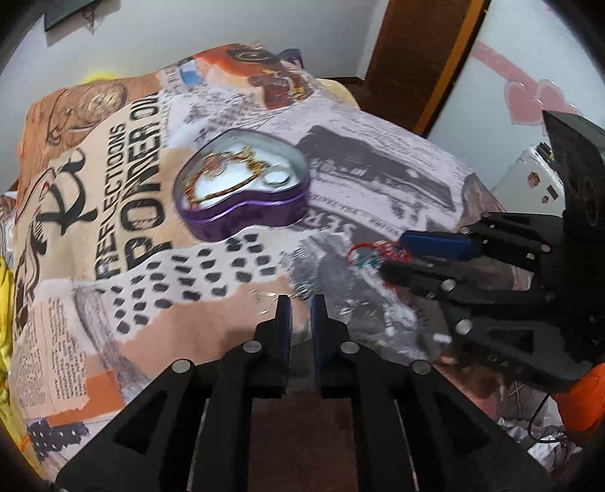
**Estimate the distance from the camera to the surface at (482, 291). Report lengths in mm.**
around 88 mm

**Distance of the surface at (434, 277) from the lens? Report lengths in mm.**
around 114 mm

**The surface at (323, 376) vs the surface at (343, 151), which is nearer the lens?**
the surface at (323, 376)

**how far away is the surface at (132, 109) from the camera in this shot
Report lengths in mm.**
around 207 mm

